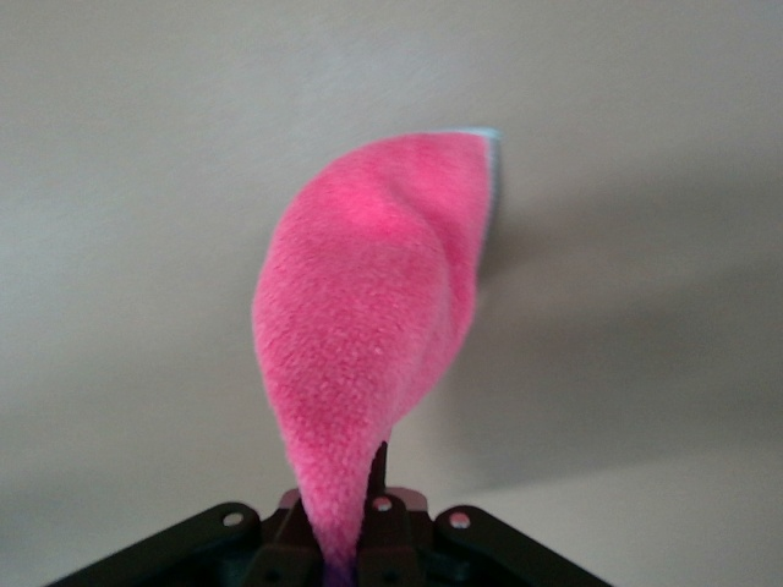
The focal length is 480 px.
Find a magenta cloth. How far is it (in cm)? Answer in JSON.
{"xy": [362, 305], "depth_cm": 15.2}
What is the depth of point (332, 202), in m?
0.19
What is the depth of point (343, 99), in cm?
25.1
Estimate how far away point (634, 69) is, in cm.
22.4
